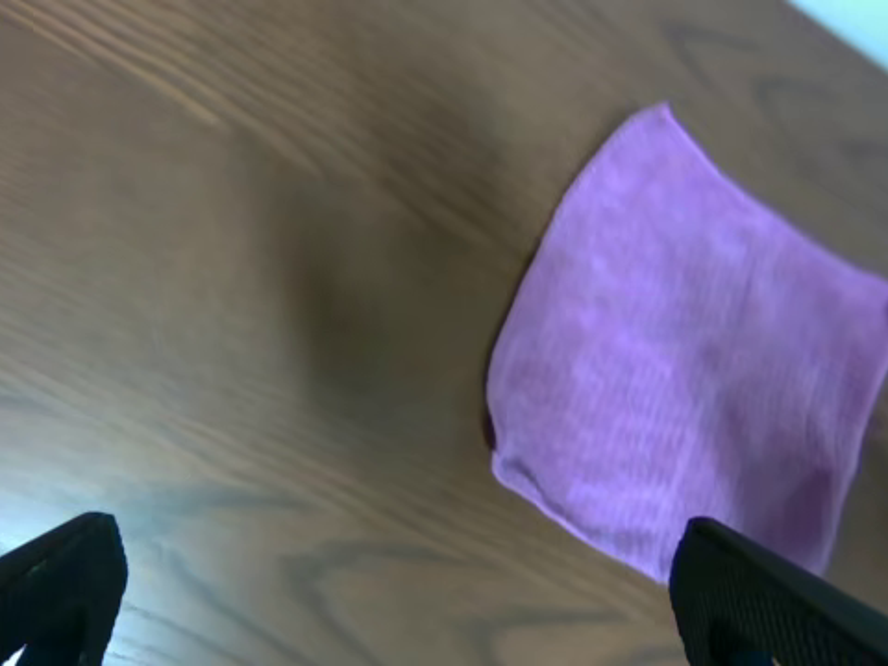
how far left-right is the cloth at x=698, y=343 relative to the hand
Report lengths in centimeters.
21.8 cm right
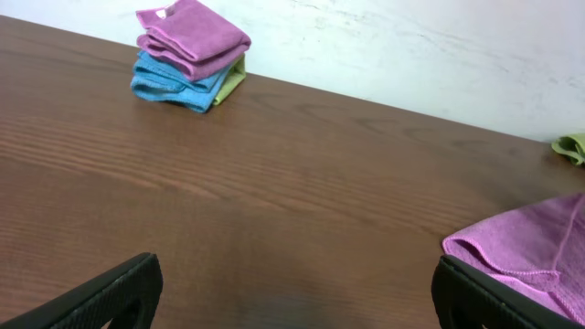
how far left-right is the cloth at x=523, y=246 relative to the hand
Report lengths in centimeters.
28.3 cm right
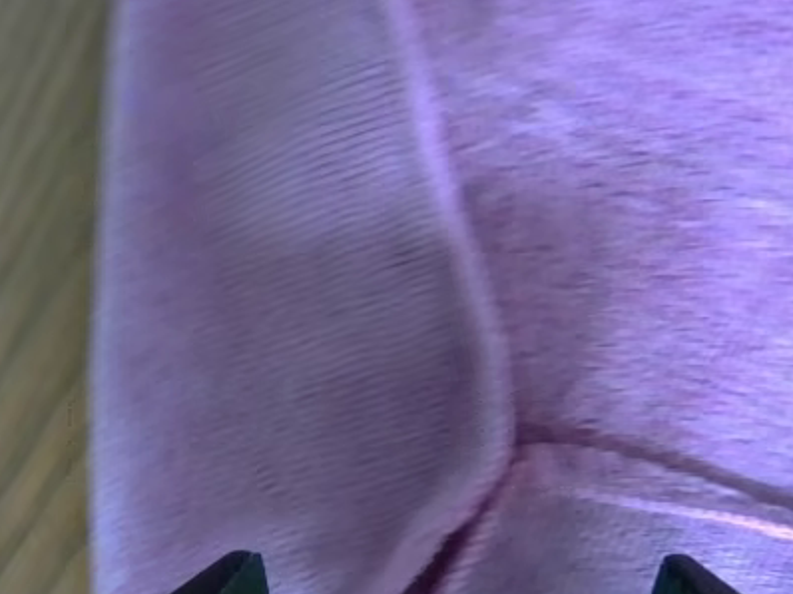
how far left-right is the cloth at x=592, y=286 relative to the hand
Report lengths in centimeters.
2.9 cm right
